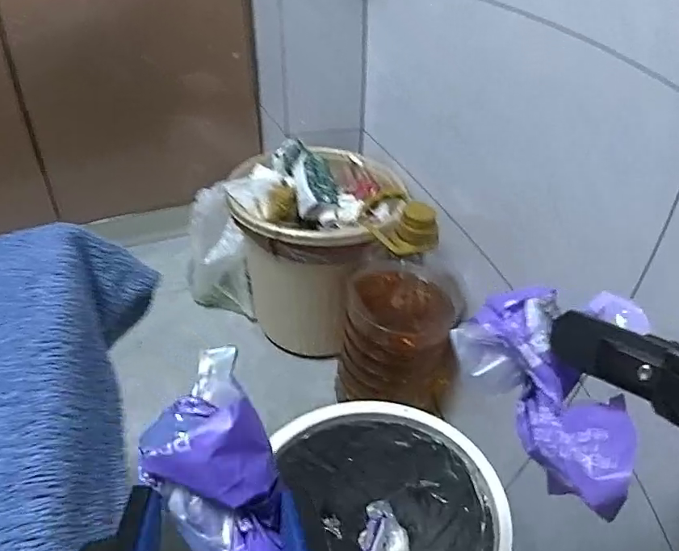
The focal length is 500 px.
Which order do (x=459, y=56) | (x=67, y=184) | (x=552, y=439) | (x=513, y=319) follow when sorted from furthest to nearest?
1. (x=67, y=184)
2. (x=459, y=56)
3. (x=513, y=319)
4. (x=552, y=439)

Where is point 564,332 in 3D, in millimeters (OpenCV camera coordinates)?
(78, 16, 157)

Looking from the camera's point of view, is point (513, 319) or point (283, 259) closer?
point (513, 319)

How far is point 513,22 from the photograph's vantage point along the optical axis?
0.448 metres

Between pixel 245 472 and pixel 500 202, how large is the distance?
20.27 inches

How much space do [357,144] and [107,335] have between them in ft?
2.132

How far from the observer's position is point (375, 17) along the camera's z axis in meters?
0.718

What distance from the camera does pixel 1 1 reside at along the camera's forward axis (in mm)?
623

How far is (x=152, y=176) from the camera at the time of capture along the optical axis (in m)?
0.963

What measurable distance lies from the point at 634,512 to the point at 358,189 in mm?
590

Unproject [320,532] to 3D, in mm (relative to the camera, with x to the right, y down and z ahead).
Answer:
(-2, 52, 92)

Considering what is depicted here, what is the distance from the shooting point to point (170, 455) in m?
0.101

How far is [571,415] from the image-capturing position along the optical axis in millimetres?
146

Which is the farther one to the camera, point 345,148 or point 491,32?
point 345,148

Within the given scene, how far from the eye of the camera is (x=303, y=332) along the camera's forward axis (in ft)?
2.606

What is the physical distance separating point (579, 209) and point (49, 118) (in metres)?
0.874

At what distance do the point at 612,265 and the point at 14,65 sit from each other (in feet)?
3.091

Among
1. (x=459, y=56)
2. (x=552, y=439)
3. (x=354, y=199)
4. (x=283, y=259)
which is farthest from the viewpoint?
(x=354, y=199)

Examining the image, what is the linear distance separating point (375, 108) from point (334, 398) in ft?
1.593

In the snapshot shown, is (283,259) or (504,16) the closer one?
(504,16)

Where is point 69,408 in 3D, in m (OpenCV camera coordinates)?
(-0.133, 0.064, 0.212)

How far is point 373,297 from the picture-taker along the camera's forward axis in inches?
25.14

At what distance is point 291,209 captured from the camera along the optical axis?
2.470 ft
